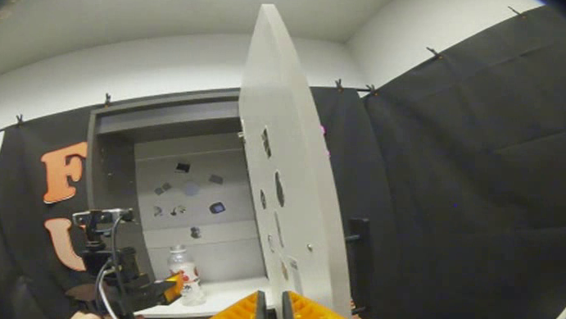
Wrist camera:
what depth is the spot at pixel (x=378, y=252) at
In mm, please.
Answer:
About 975 mm.
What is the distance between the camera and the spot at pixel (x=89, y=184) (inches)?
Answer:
About 17.9 in.
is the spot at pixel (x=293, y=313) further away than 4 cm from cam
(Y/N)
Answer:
Y.
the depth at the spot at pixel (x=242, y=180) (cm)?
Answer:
About 95.4 cm.
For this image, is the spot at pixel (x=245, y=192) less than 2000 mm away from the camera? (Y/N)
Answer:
Y.
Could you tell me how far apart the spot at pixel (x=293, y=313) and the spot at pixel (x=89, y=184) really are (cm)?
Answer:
About 58.7 cm.
